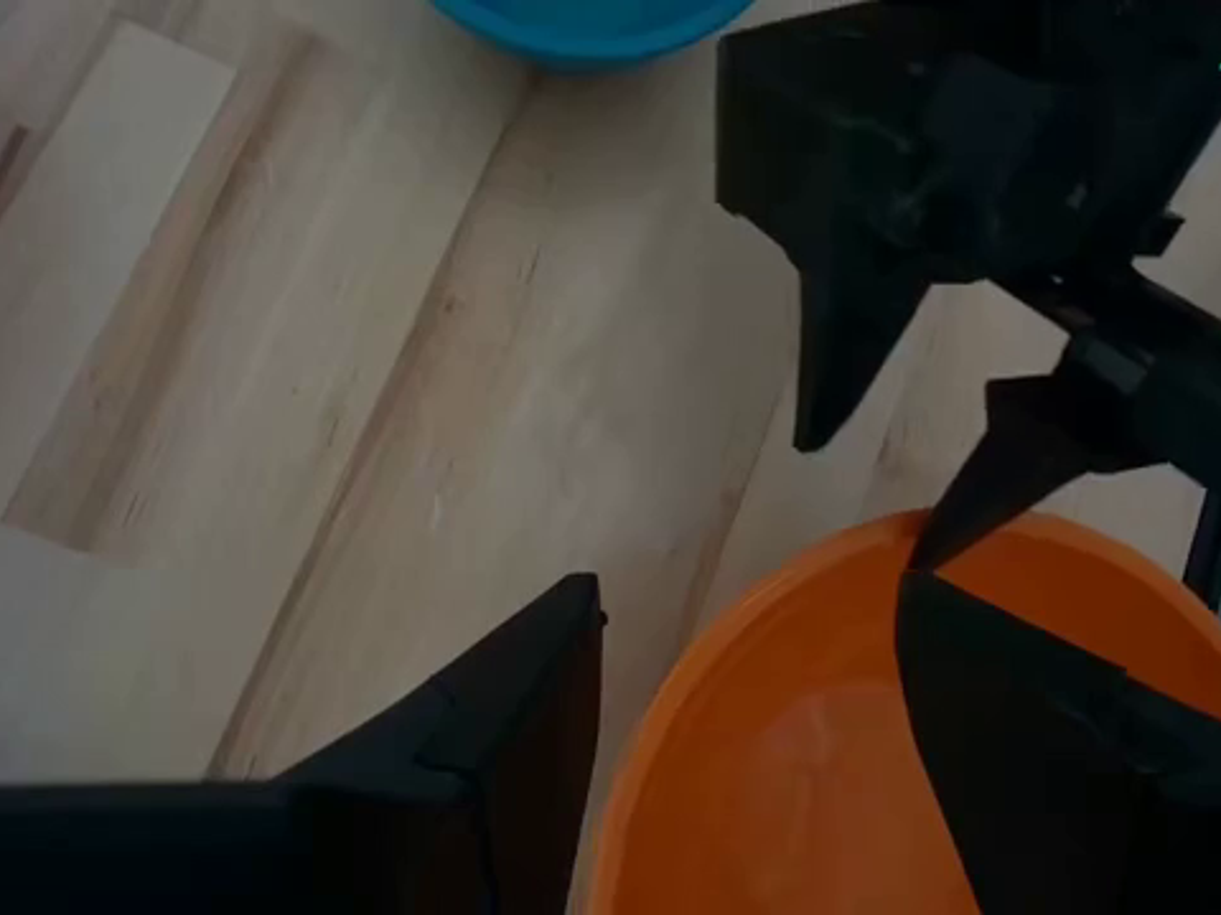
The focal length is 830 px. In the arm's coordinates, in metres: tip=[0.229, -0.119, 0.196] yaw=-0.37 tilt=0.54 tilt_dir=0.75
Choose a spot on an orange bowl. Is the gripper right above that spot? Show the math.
Orange bowl: pixel (772, 812)
Going straight down, the gripper lands at: (579, 587)
Error right in the picture ~ 0.073 m
Error up in the picture ~ -0.085 m
Picture right, in the arm's axes = (cos(yaw), sin(yaw)) = (cos(-0.37), sin(-0.37)) = (0.932, -0.362)
Picture up, in the arm's axes = (-sin(yaw), cos(yaw)) = (0.362, 0.932)
Move = error right * picture right + error up * picture up = 0.073 * (0.932, -0.362) + (-0.085) * (0.362, 0.932) = (0.037, -0.106) m
Target = tip + move = (0.229, -0.119) + (0.037, -0.106) = (0.266, -0.225) m
Length of the move = sqrt(0.037**2 + (-0.106)**2) = 0.112 m
Lined up (within 0.02 m)? 0.112 >= 0.02, so no
